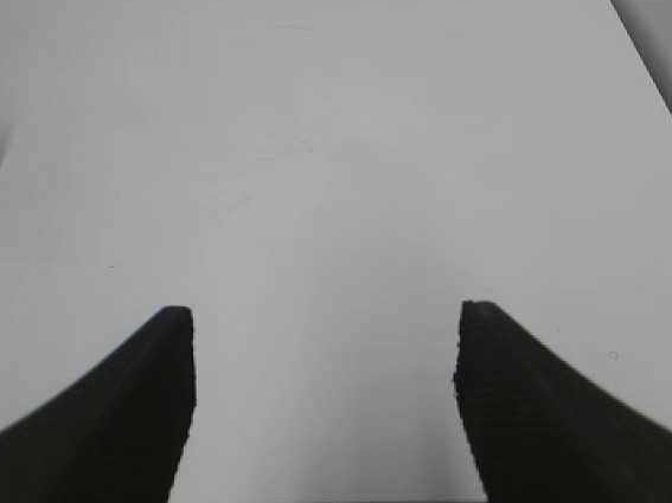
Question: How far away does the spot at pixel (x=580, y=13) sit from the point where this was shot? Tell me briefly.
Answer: Roughly 58.8 cm.

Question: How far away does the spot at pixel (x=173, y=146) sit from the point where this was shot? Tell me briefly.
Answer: Roughly 47.8 cm.

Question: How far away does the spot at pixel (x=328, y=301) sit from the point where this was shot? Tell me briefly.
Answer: Roughly 39.8 cm.

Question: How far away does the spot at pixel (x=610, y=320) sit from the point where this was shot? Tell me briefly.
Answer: Roughly 39.3 cm.

